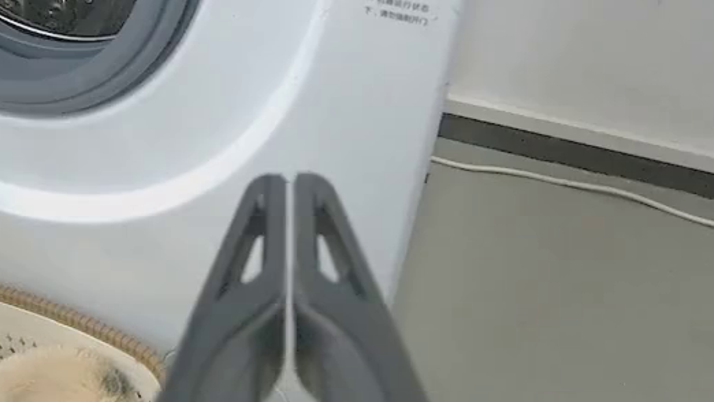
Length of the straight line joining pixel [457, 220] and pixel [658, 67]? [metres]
0.307 m.

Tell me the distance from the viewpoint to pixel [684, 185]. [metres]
0.941 m.

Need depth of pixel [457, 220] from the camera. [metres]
0.882 m.

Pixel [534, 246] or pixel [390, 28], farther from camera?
Pixel [534, 246].

